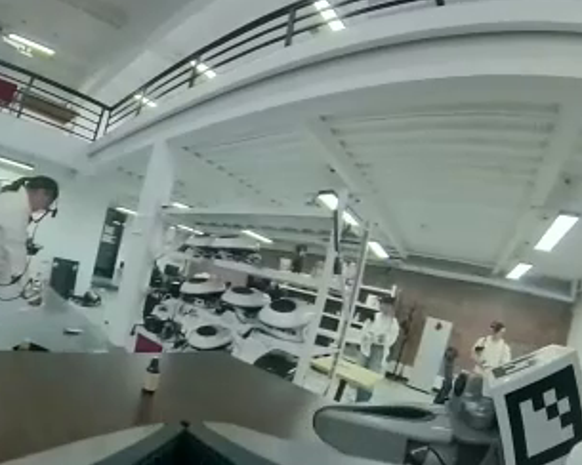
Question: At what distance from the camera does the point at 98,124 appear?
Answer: 442.6 centimetres.

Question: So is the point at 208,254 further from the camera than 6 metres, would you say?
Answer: No.

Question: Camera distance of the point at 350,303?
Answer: 215.2 centimetres.

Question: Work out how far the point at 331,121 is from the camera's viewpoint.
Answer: 275.0 centimetres.

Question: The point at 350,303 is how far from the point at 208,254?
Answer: 116.6 centimetres.

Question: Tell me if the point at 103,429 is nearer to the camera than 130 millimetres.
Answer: No.

